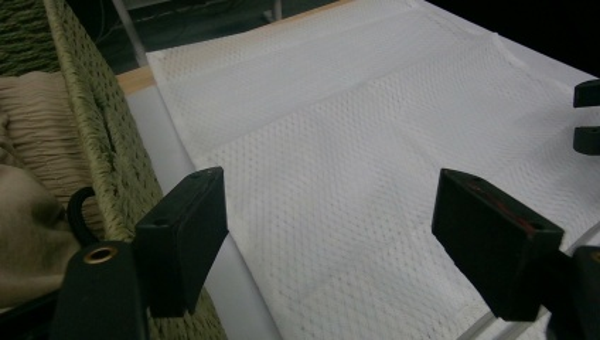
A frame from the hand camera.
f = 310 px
nearest to cam (the basket wall near <91, 121>|the spot at pixel <381, 177>): the basket wall near <91, 121>
the spot at pixel <181, 115> vs the spot at pixel <50, 160> nearer: the spot at pixel <50, 160>
viewer distance to the spot at pixel <337, 77>: 0.354m
the spot at pixel <334, 57> depth beyond the spot at pixel <467, 165>: 0.100m
the spot at pixel <299, 269> z distance from camera: 0.221m
range the spot at pixel <467, 165> to the basket wall near <91, 121>: 0.286m
